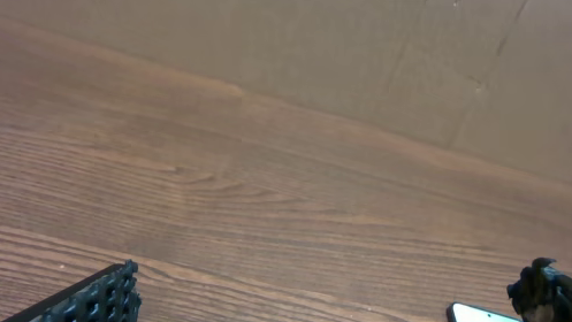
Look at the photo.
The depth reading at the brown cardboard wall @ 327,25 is 56 cm.
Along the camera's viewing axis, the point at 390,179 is 49 cm out.
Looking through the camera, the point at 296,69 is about 60 cm away.
